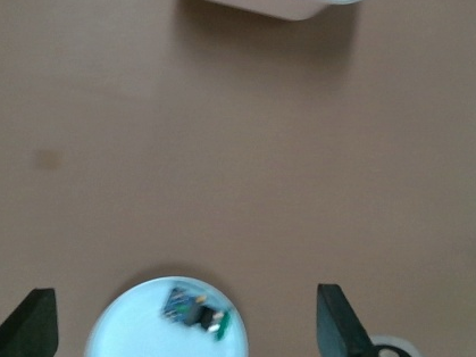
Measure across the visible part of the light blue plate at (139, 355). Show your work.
Physical size ≈ 18.3 cm
Edges: (90, 336), (245, 336)
Size in the image = 245 - 90 = 155 px
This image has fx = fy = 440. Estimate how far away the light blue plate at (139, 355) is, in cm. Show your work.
Distance from the camera = focal length × physical size / size in the image = 440 × 18.3 / 155 = 51.9 cm
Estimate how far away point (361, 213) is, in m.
0.594
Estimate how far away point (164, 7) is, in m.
0.581
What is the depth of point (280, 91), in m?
0.595
